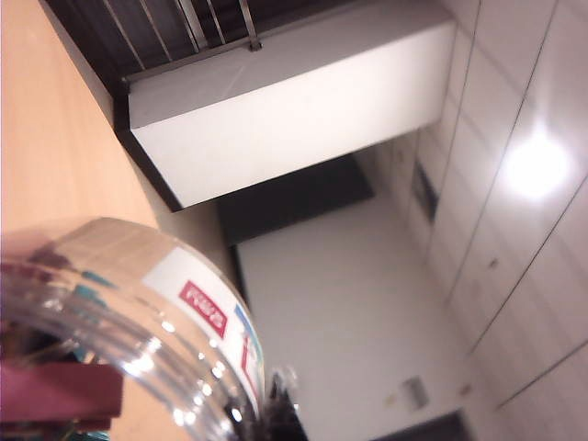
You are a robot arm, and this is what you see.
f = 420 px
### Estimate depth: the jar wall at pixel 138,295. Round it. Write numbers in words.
nine centimetres

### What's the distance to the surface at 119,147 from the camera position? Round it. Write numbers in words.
fifty-eight centimetres

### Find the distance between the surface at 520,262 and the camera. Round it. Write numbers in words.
three hundred six centimetres

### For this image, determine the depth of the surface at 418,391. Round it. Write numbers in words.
four hundred thirty-nine centimetres

